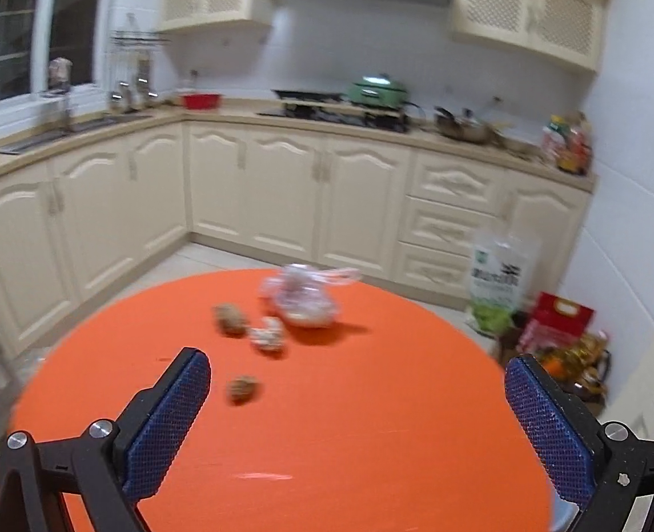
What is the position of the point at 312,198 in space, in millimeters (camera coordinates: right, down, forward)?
(-79, -350, 1870)

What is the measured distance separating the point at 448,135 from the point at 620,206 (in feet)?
2.88

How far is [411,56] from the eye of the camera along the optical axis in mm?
1863

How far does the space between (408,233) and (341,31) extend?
1.35 metres

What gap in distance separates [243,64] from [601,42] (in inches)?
87.81

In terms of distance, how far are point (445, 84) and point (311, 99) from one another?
81.0cm

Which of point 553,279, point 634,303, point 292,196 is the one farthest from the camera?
point 292,196

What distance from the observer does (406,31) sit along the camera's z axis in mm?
1804

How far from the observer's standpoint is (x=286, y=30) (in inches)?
79.62

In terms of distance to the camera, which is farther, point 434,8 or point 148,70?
point 148,70

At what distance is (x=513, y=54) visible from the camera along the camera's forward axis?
5.379 ft

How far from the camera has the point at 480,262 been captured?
5.139 ft

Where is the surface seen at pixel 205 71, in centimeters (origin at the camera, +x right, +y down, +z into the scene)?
(-92.8, -142.7, 231.1)

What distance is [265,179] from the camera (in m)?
1.91

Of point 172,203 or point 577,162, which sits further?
point 172,203

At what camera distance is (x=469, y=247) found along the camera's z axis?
168.1cm

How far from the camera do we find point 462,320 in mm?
1598
